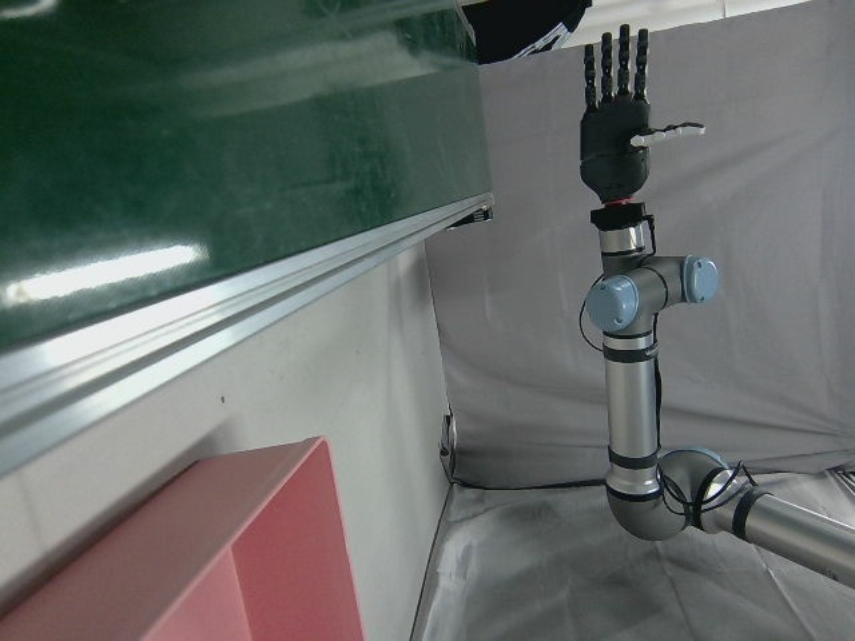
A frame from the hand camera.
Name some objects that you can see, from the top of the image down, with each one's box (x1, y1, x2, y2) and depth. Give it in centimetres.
green chalkboard: [0, 0, 490, 351], 15.4 cm
gray curtain: [428, 0, 855, 487], 137.9 cm
pink box: [0, 438, 363, 641], 52.2 cm

